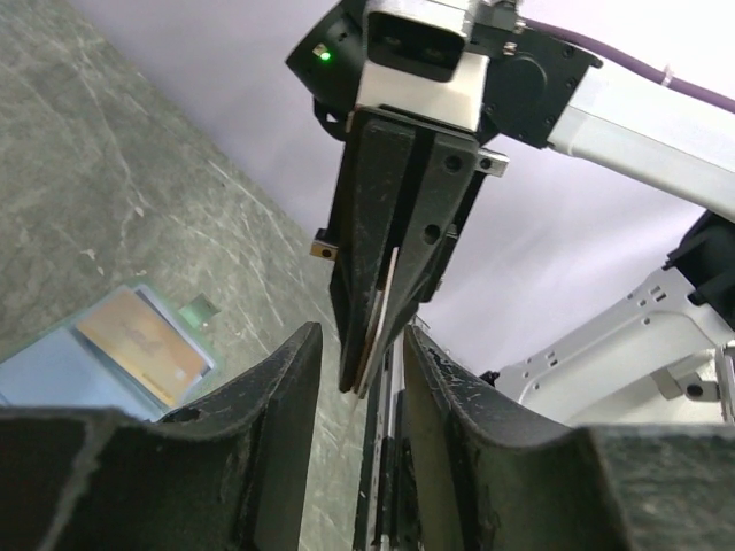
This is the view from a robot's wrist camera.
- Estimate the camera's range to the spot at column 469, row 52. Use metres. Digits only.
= 0.186
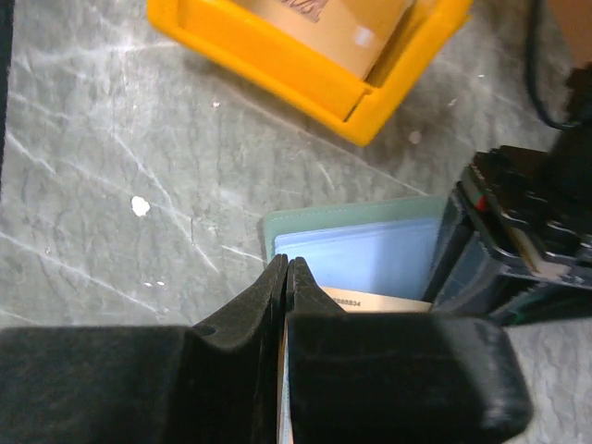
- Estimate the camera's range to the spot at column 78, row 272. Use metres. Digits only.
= 0.196
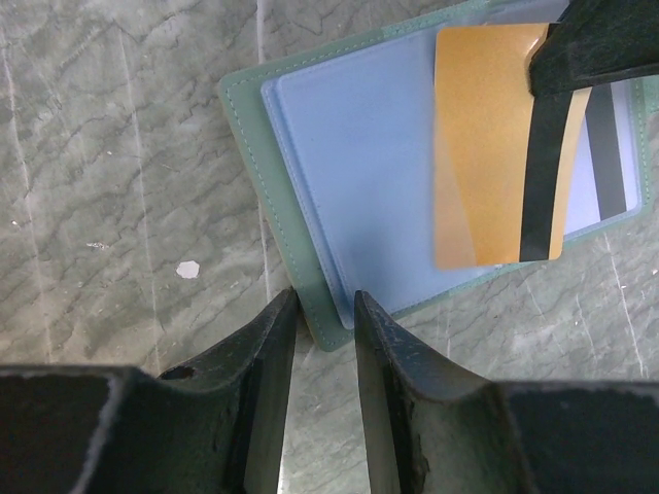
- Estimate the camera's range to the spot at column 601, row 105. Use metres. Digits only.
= 0.153
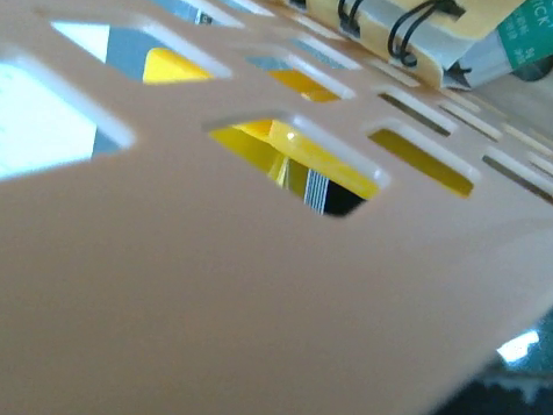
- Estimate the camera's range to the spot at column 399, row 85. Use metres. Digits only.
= 0.084
